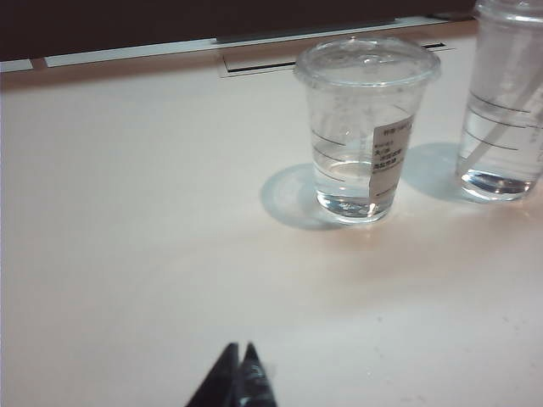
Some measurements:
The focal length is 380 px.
### Relative to where the hand is now, is the large coffee cup left or right?
The large coffee cup? right.

### Are the jaws nearer the straw or the white label sticker?
The answer is the white label sticker.

### What's the camera's distance to the large coffee cup?
Its depth is about 276 mm.

